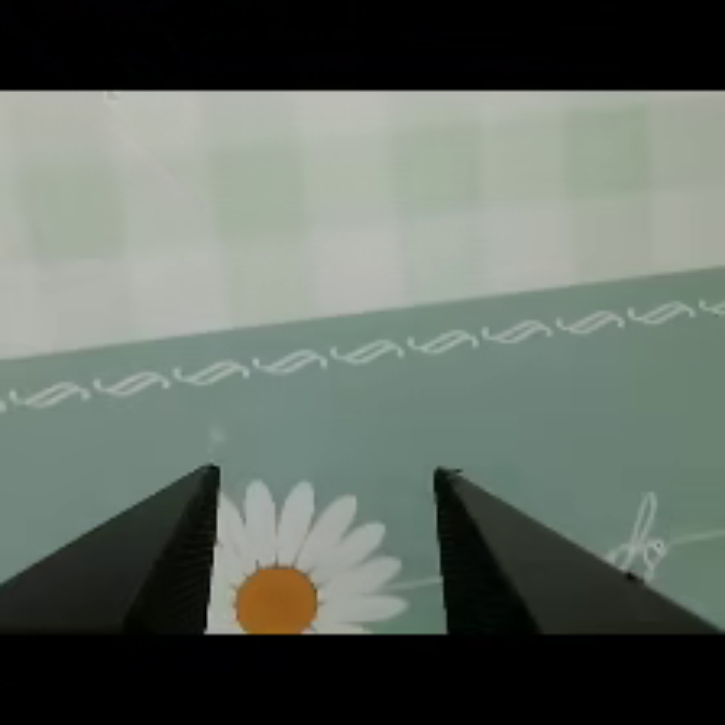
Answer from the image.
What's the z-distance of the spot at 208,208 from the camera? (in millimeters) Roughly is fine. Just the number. 333
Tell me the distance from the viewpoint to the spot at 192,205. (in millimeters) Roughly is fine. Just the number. 332
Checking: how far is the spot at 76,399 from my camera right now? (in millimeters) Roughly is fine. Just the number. 336
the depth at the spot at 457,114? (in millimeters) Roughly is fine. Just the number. 340
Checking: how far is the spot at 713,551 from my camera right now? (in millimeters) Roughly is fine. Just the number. 383
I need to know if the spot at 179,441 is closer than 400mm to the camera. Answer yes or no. Yes
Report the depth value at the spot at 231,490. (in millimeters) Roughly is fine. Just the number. 349
